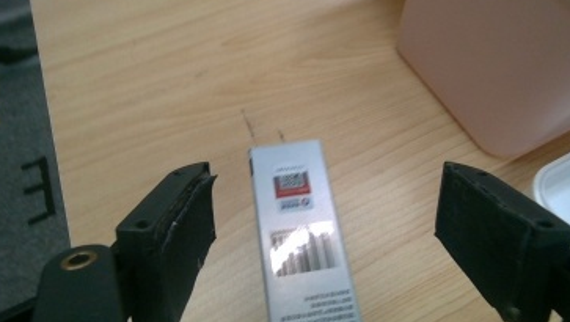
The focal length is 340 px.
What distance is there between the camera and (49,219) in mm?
924

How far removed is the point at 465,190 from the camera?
0.085m

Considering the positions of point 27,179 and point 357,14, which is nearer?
point 357,14

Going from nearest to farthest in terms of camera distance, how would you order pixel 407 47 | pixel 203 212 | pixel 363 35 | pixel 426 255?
pixel 203 212, pixel 426 255, pixel 407 47, pixel 363 35

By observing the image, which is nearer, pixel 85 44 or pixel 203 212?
pixel 203 212

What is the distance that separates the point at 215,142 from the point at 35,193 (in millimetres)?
951

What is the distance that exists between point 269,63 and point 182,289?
0.850ft

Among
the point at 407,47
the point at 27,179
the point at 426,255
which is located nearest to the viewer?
the point at 426,255

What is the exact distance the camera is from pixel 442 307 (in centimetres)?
20.9

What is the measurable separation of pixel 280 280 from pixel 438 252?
0.137m

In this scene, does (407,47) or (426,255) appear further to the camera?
(407,47)

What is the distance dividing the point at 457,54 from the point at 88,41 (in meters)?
0.329

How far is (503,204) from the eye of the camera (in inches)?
2.88

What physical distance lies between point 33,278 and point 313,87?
929 mm

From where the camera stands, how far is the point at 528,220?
6.6 centimetres

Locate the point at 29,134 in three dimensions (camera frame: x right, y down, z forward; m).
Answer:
(-0.790, -0.082, 1.059)

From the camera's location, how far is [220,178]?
0.258 metres

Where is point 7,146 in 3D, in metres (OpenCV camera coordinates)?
(-0.844, -0.043, 1.043)

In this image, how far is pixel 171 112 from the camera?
288 millimetres

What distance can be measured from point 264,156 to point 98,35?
272 millimetres

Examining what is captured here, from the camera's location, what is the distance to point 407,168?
254mm

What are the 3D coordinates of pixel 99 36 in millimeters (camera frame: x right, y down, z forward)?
(-181, -121, 335)

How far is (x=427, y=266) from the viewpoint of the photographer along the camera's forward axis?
0.221m
